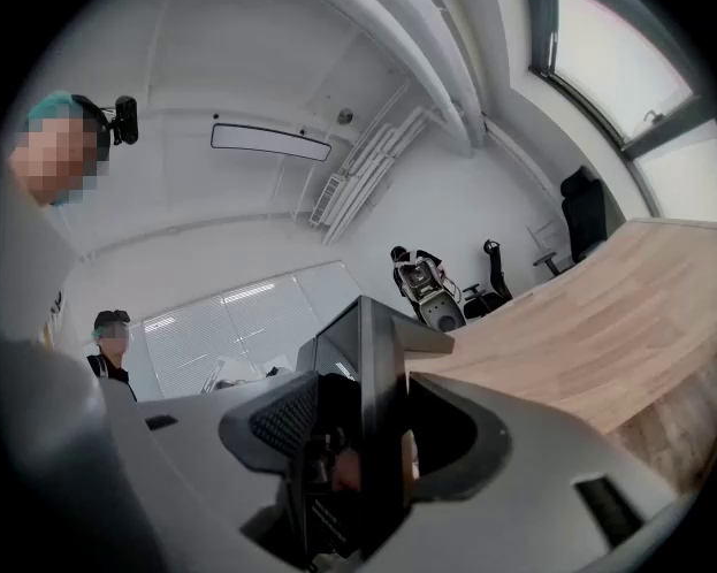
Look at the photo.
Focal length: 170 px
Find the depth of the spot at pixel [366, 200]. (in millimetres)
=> around 3062 mm
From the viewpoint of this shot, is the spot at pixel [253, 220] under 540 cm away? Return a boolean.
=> true
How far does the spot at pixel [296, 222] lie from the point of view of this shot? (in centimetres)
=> around 326.7 cm
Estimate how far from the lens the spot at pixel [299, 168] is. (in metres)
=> around 2.349 m
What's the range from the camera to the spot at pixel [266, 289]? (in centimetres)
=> around 239.1 cm
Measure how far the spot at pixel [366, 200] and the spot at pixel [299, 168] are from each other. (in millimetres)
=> around 1307 mm
